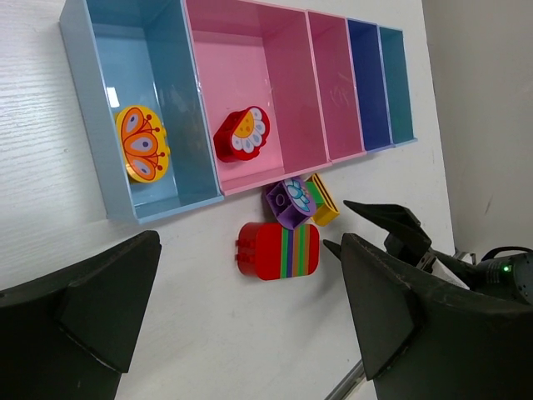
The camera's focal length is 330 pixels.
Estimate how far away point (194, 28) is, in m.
0.328
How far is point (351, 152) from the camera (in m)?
0.418
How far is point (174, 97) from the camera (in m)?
0.286
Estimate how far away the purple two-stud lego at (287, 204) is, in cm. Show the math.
Real size ≈ 4.8 cm
Opposite edges: (274, 212), (309, 192)
Size in the image = √((309 - 274)² + (212 - 192)²) = 40 px
Distance = focal length × real size / size in the image = 330 × 4.8 / 40 = 39.6 cm
